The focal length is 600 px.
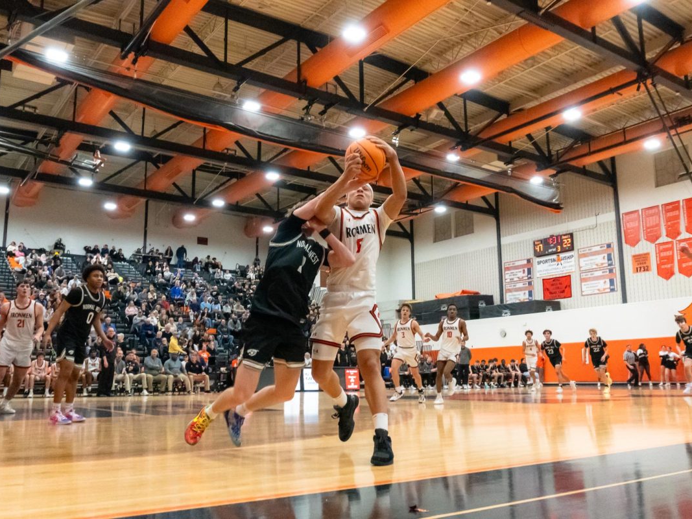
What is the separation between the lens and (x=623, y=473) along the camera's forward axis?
305cm

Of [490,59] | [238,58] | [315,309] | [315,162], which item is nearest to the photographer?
[490,59]

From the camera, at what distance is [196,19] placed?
14.2 m

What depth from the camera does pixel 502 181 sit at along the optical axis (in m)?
19.4

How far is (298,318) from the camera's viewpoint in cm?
401

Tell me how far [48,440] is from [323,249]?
10.4ft

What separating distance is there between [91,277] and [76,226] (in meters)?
22.6

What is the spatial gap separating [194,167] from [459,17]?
1121 centimetres

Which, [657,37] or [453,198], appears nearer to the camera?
[657,37]

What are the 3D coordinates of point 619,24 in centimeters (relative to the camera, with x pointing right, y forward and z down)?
(606, 1330, -521)

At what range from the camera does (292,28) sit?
566 inches

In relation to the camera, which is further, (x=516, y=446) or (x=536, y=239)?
(x=536, y=239)

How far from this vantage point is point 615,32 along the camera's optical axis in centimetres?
1522

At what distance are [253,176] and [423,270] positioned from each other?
12.0 metres

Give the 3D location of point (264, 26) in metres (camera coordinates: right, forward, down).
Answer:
(-1.89, 14.04, -5.42)

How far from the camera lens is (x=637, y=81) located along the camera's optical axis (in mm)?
14514

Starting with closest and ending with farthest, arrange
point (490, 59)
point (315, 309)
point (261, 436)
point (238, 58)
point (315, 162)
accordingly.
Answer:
point (261, 436), point (490, 59), point (238, 58), point (315, 162), point (315, 309)

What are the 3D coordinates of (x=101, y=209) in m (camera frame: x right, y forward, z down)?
(-11.47, 28.33, -2.33)

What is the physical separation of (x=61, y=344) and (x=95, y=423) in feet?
3.32

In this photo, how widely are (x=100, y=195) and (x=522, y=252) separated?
19.8m

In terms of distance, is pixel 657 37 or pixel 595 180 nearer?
pixel 657 37

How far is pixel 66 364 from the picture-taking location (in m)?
6.93

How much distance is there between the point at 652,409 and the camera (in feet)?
26.8
